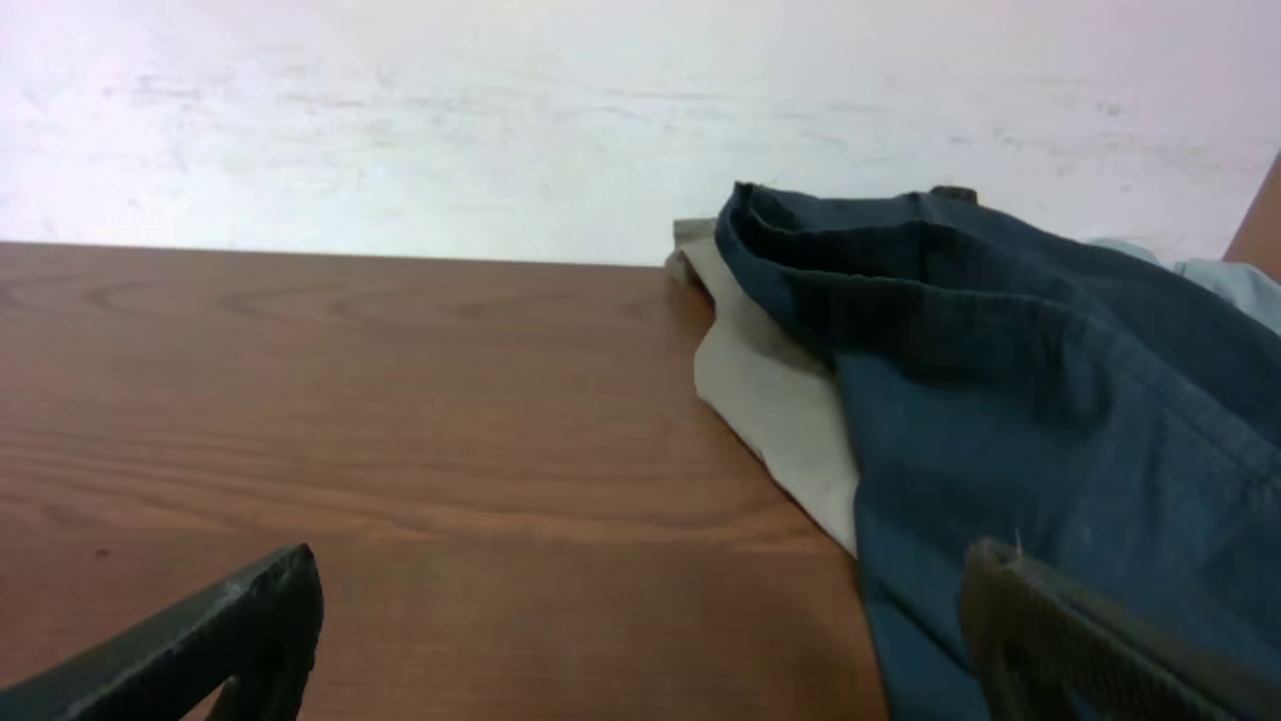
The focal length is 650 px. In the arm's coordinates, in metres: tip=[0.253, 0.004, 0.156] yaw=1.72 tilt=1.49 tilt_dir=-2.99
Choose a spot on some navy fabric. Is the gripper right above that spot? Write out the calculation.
Navy fabric: pixel (1061, 381)
Where the gripper would land: below the image
Gap right in the image ≈ 0.155 m
Gap up in the image ≈ 0.137 m
Image right, in the arm's axes = (cos(yaw), sin(yaw)) = (cos(1.72), sin(1.72)) = (-0.149, 0.989)
Image up, in the arm's axes = (-sin(yaw), cos(yaw)) = (-0.989, -0.149)
Move = gap right * image right + gap up * image up = 0.155 * (-0.149, 0.989) + 0.137 * (-0.989, -0.149) = (-0.159, 0.133) m
New position = tip + move = (0.253, 0.004) + (-0.159, 0.133) = (0.094, 0.137) m
Distance to move = sqrt((-0.159)^2 + 0.133^2) = 0.207 m
Lined up (within 0.02 m)? 0.207 >= 0.02, so no
